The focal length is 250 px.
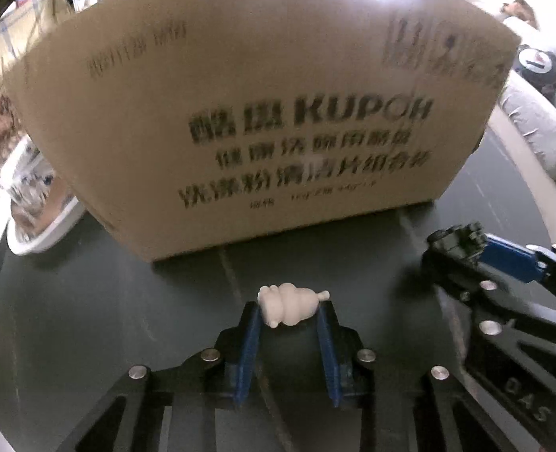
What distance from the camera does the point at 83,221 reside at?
21.8 cm

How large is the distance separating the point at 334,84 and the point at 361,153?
0.163 feet

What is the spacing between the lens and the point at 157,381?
0.065 m

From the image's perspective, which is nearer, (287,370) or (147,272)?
(287,370)

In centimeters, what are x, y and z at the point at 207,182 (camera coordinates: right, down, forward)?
(-3.7, -2.3, 12.6)

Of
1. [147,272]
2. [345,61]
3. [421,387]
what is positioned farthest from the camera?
[147,272]

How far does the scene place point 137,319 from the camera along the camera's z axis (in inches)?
6.32

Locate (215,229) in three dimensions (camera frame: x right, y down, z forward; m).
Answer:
(-0.042, 0.002, 0.161)

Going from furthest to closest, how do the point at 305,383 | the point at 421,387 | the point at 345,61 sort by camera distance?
the point at 305,383
the point at 345,61
the point at 421,387

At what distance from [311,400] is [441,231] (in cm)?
14.1

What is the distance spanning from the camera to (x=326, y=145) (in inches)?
4.76

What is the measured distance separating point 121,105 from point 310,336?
166 mm

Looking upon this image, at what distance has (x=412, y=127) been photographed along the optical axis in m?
0.117

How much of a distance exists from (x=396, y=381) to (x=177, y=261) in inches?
6.82

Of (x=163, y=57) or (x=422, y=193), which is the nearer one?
(x=163, y=57)

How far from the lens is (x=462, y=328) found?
13.8cm

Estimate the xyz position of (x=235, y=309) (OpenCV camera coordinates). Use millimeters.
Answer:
(-30, 58, 162)

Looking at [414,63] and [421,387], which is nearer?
[421,387]

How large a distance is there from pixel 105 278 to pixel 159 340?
8.5 cm

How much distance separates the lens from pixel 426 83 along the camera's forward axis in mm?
90

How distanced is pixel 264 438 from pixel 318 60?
206 mm

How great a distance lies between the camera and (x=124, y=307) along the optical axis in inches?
6.54

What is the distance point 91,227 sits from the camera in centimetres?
21.2
